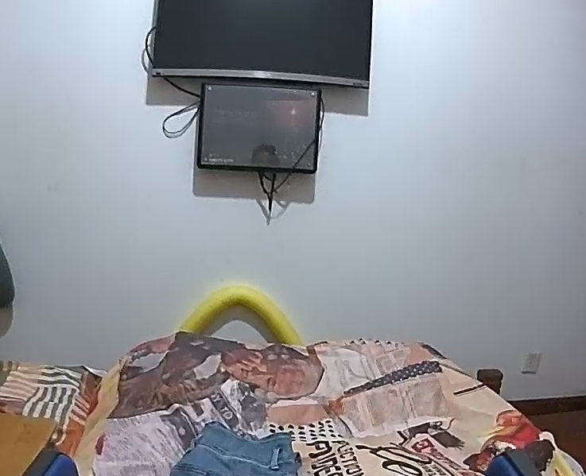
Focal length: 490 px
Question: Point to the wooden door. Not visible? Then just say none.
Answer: none

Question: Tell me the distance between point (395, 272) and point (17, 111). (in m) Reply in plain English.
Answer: Point (17, 111) lies at a distance from point (395, 272) of about 1.52 m.

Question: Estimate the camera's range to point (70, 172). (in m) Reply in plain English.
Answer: The range from the camera to point (70, 172) is 1.60 m.

